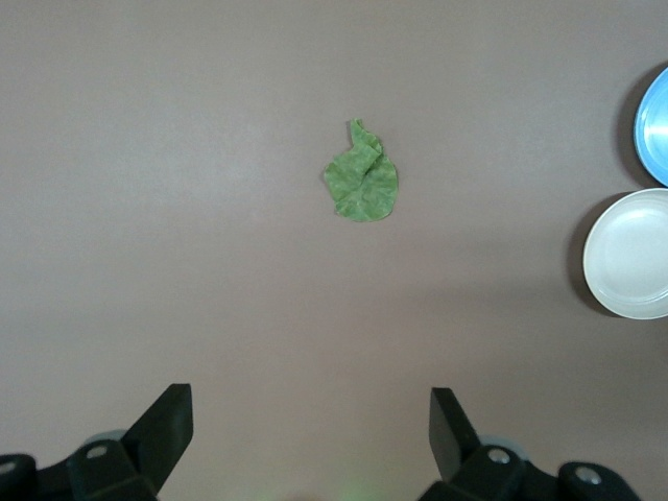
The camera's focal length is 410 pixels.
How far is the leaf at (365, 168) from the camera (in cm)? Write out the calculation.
Physical size: about 9.8 cm
Edges: (327, 184), (389, 160)
Size in the image = sqrt((389 - 327)^2 + (184 - 160)^2) = 66 px
Distance from the camera = focal length * physical size / size in the image = 410 * 9.8 / 66 = 60.9 cm
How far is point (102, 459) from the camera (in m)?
0.105
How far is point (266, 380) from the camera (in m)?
0.666
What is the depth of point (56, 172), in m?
0.621
